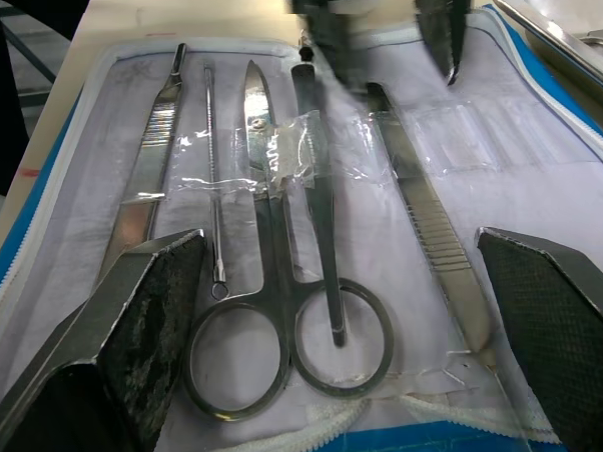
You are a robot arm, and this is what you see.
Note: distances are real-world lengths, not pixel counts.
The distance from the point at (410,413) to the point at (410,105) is 10.4 cm.
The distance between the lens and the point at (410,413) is 7.7 cm.
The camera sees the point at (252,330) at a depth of 8.9 cm.
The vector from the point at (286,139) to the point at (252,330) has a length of 6.6 cm.
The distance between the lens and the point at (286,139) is 12.9 cm.
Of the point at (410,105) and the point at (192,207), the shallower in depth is the point at (192,207).
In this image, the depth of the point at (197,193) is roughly 11.4 cm.
